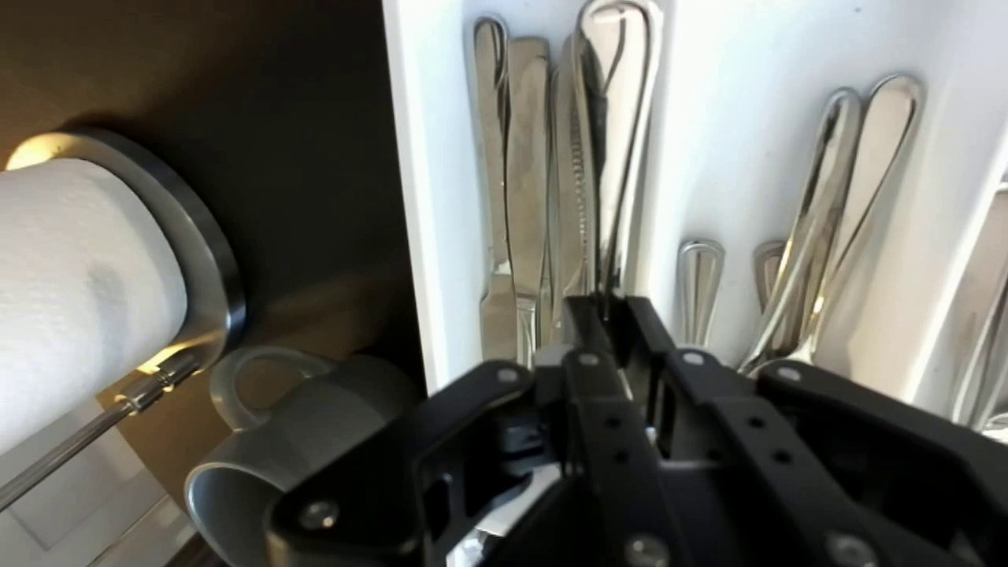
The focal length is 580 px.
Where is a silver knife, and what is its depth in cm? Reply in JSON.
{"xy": [526, 174], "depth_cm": 24.4}
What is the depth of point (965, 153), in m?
0.191
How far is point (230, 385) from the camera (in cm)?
27.0
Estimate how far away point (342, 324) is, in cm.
34.4
